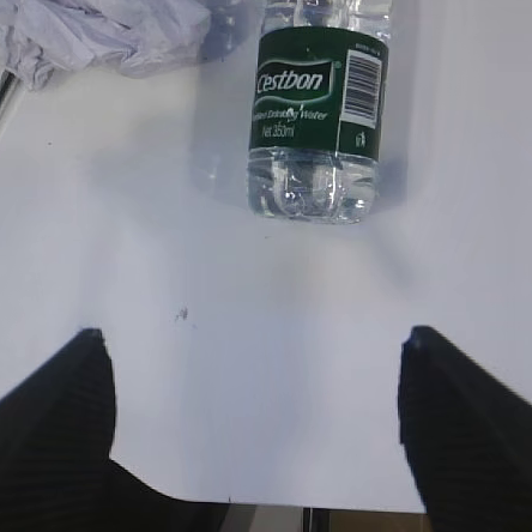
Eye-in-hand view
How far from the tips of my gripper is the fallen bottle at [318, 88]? 0.160 m
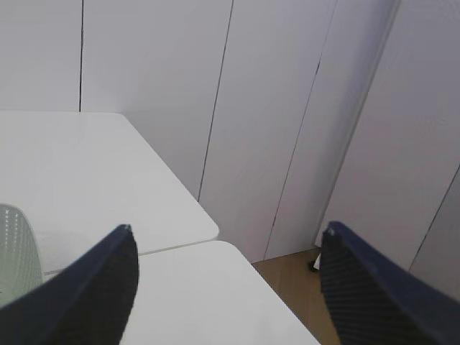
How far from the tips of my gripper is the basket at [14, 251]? 0.346 m
